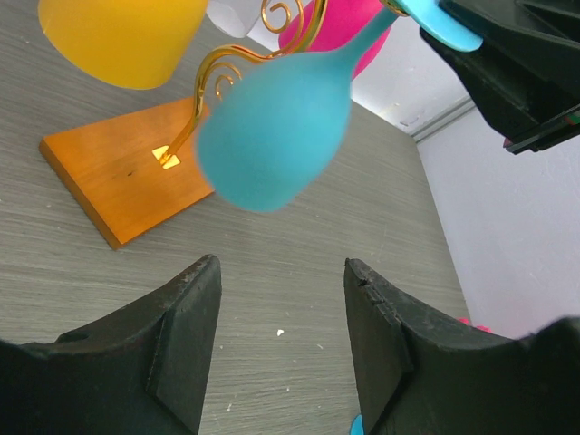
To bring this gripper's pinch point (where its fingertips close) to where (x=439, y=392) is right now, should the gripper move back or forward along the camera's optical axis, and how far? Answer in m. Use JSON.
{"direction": "back", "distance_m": 0.092}

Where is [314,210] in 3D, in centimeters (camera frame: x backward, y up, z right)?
(-60.2, 1.0, 3.8)

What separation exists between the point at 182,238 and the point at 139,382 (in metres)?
0.370

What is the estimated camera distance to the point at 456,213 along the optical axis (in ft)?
2.934

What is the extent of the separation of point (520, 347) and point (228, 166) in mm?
189

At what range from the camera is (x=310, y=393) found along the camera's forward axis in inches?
17.80

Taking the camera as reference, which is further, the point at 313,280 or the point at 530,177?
the point at 530,177

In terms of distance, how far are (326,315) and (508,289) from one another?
461 mm

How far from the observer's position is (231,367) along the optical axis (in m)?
0.400

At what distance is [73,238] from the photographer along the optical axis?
0.350 meters

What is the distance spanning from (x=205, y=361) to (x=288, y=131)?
4.80 inches

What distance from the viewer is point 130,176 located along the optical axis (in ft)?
1.285

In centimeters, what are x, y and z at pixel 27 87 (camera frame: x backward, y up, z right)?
(-38.1, 12.8, -25.8)

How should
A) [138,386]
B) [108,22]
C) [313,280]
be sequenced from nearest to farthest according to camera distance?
[138,386]
[108,22]
[313,280]

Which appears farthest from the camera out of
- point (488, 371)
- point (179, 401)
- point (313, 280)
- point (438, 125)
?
point (438, 125)

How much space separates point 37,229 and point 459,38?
0.345m

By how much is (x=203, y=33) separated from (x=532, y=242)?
715 millimetres

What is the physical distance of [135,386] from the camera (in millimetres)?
66

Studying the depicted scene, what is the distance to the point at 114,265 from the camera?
36.4 centimetres

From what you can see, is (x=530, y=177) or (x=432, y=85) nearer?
(x=530, y=177)

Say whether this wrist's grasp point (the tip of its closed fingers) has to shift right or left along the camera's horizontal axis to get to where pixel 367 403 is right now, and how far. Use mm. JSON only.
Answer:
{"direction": "right", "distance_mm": 25}

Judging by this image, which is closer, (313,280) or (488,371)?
(488,371)

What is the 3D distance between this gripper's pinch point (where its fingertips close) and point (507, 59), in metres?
0.144

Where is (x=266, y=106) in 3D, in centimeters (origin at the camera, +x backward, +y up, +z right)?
(-19.9, 5.6, -1.2)

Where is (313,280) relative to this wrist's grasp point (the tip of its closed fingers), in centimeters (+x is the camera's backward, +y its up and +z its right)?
(-38.6, -6.7, 3.5)

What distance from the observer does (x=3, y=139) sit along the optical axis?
1.134 ft

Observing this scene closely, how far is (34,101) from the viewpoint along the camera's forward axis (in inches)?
14.94
